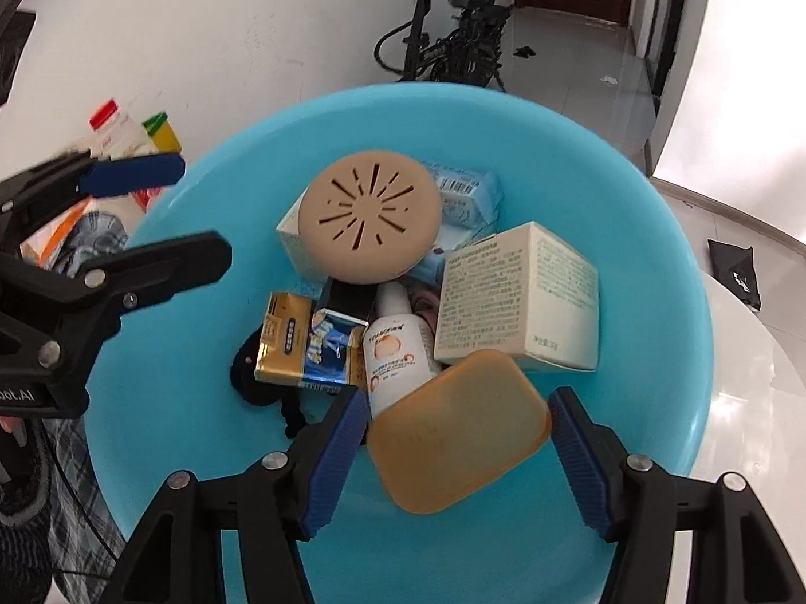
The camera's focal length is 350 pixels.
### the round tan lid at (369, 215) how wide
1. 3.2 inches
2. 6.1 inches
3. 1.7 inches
1

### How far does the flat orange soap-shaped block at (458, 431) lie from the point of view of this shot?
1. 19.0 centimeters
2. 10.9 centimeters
2

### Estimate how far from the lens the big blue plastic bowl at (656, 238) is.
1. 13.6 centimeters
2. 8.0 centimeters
1

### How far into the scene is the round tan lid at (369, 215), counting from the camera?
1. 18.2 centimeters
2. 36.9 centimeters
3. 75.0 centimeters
1

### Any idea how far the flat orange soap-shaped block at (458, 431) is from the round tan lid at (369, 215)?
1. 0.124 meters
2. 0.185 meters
1

